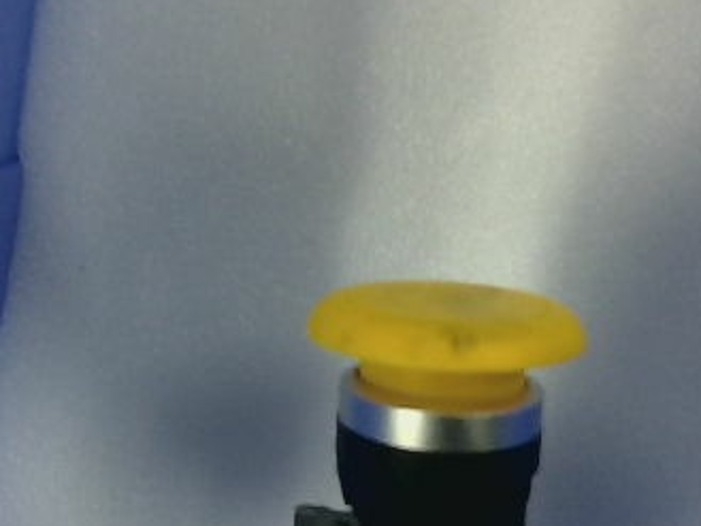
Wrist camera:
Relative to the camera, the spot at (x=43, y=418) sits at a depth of 19.4 cm.
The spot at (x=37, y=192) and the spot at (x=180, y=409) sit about 5.0 cm from each other.
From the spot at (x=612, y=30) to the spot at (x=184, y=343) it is 9.9 cm.
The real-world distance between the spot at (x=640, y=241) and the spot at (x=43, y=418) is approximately 12.1 cm.
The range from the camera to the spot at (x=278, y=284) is 19.1 cm.
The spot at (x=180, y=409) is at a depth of 19.5 cm.
